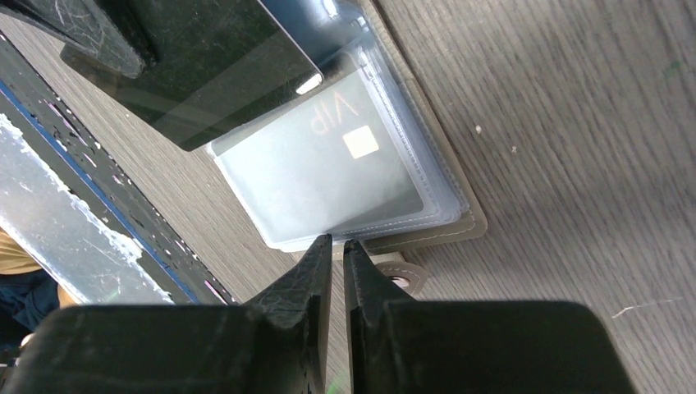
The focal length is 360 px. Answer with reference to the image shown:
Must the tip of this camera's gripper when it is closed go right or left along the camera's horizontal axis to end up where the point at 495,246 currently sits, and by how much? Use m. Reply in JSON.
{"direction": "right", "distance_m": 0.057}

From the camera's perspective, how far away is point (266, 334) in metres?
0.043

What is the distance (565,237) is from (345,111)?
79mm

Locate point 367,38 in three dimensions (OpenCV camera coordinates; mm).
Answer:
(7, -46, 99)

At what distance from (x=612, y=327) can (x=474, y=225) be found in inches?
2.30

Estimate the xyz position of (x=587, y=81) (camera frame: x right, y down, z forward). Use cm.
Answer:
(5.9, -2.9, 8.5)

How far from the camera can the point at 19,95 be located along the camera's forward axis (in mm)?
256

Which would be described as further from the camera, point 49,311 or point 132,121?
point 49,311

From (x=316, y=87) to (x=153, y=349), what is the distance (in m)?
0.088

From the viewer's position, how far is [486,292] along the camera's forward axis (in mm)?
140

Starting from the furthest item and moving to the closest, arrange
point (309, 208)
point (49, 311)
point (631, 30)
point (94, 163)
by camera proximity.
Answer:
1. point (49, 311)
2. point (94, 163)
3. point (309, 208)
4. point (631, 30)

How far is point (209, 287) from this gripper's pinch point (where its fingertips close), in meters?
0.180

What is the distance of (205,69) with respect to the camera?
110 millimetres

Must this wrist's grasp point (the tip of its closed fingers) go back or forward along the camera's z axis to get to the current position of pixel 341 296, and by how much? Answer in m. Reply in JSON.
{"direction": "forward", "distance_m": 0.045}

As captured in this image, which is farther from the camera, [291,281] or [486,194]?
[486,194]

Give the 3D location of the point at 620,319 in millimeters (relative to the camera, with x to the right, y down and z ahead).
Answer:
(92, 39, 117)

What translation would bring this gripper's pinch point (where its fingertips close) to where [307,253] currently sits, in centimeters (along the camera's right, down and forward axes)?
(-1.0, 0.0, -2.7)

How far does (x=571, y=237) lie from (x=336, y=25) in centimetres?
9.4

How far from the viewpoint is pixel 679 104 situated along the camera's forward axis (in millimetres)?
79

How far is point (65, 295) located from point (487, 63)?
890 mm

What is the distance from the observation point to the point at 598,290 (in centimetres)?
11.4

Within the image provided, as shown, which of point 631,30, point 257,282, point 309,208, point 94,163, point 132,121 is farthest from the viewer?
point 94,163

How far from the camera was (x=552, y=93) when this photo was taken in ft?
0.294

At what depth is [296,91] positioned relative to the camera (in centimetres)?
10.8

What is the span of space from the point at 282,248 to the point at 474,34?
0.384 feet

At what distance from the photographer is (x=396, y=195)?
0.116m
